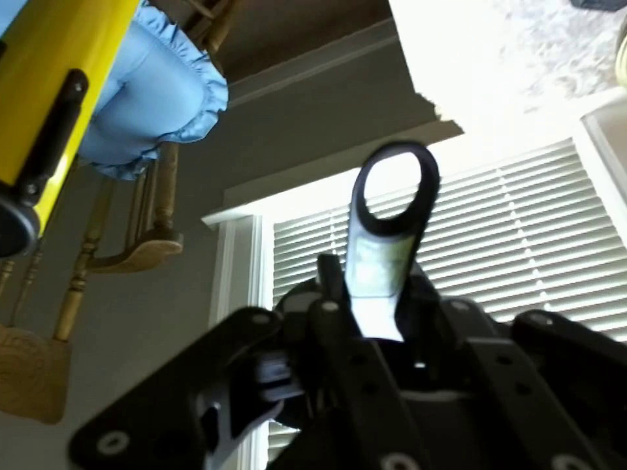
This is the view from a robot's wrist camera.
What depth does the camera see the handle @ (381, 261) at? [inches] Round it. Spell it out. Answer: six inches
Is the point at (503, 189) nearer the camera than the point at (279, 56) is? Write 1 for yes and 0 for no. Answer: 1
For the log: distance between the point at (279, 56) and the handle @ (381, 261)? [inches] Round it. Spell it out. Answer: fifty inches
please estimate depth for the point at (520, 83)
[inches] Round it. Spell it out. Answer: twenty-nine inches
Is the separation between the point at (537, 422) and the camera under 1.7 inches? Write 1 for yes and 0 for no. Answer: 0
